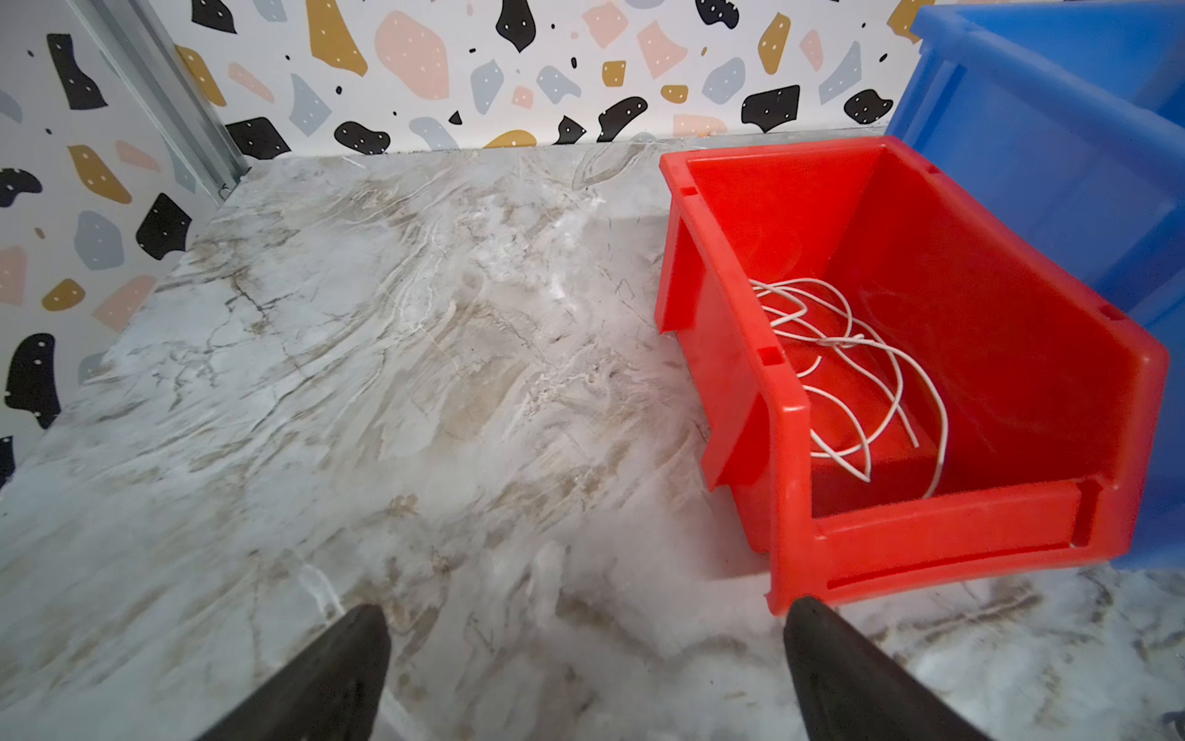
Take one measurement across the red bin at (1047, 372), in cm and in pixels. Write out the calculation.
Physical span ≈ 18.5 cm
Opposite edges: (879, 138), (951, 580)
Span in pixels = √((951 - 879)² + (580 - 138)²) = 448 px
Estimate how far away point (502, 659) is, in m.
0.15
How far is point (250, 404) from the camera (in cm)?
21.8
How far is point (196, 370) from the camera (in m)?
0.23
